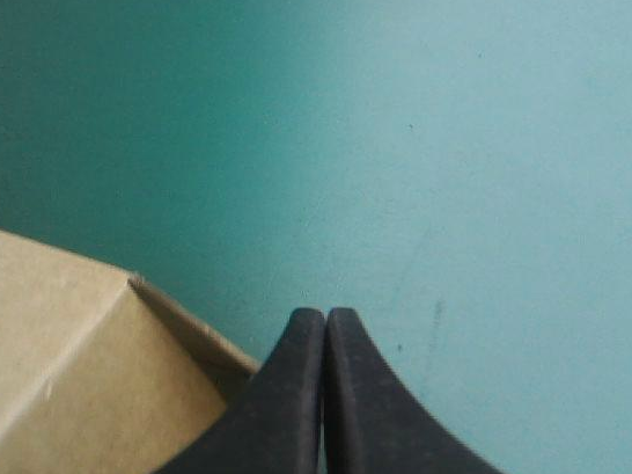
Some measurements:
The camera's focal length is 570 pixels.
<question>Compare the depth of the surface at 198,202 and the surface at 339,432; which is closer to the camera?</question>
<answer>the surface at 339,432</answer>
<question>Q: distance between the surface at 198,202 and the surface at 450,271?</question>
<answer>It comes to 19.9 cm.</answer>
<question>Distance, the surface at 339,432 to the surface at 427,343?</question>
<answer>They're about 31.9 cm apart.</answer>
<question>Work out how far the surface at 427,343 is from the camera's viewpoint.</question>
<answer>Maybe 39.3 cm.</answer>
